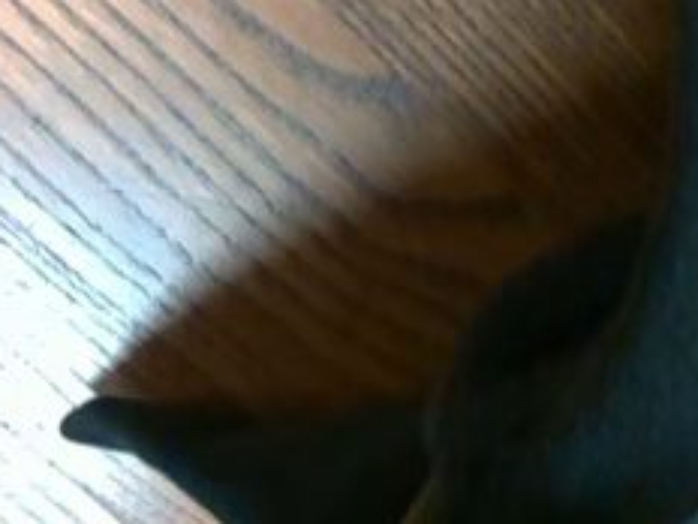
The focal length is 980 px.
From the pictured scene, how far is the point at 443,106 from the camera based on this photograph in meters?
0.215

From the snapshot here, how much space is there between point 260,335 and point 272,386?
13 mm

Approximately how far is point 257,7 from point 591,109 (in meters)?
0.076

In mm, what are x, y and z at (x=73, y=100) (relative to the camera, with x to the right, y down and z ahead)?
(-58, -35, 218)

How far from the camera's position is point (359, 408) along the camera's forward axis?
23.7 centimetres

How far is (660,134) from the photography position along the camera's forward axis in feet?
0.702

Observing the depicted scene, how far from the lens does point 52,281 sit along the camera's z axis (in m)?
0.231

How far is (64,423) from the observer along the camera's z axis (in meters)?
0.240

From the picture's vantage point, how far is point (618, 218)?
0.722 feet

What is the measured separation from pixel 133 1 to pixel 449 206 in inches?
3.18

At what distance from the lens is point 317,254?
226 millimetres

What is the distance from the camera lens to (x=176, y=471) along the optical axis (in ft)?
0.782

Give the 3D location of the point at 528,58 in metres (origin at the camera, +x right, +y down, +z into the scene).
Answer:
(0.040, -0.045, 0.210)

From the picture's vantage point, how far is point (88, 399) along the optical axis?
0.238m

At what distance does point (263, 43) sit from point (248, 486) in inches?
3.93

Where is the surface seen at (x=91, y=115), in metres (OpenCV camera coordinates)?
(-0.054, -0.032, 0.219)
